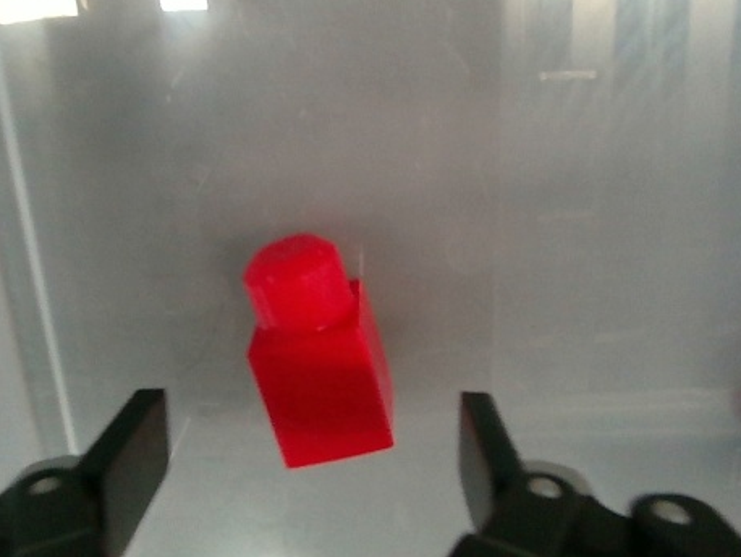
Could you tell me the side and height adjustment to line the gripper up with the red block at pixel column 314, row 366? Use a full sentence.
Pointing the fingers straight at the red block at pixel column 314, row 366 calls for a shift of 0.0in right and 0.9in up.
